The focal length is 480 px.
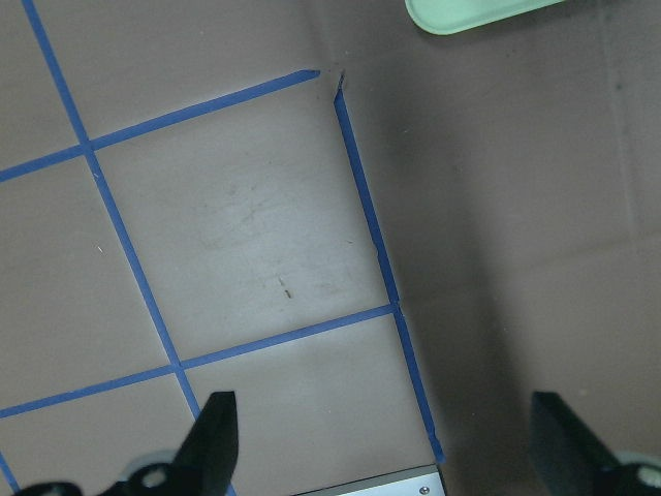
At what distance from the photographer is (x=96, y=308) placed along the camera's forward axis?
50.4 centimetres

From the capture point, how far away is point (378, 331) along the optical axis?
1.644 feet

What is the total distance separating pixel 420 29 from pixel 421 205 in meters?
0.158

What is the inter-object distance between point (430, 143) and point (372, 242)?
0.359ft

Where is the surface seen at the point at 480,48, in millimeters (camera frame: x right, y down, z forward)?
(126, -178, 430)

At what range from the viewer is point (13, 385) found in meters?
0.530

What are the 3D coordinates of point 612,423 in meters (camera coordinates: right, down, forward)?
(0.297, 0.190, 0.522)

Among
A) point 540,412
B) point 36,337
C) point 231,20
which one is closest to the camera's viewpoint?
point 540,412

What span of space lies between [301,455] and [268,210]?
28.0cm

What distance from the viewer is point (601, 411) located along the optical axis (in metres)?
0.518

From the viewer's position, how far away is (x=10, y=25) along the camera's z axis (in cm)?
43.4

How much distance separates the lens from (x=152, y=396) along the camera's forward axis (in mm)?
528

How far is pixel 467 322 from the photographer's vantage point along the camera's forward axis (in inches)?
19.56

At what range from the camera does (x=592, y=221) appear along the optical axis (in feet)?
1.532

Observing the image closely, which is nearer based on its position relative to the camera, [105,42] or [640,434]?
[105,42]

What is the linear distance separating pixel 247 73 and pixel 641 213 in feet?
1.301

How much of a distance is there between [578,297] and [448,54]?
0.889ft

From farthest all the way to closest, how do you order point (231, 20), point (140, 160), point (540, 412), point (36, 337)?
point (36, 337)
point (140, 160)
point (231, 20)
point (540, 412)

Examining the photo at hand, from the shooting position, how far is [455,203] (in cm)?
46.6

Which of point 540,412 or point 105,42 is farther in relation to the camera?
point 105,42

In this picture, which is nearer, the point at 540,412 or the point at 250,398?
the point at 540,412

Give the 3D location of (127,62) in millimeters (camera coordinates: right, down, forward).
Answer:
(-193, -169, 440)

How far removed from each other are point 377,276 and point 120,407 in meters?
0.321
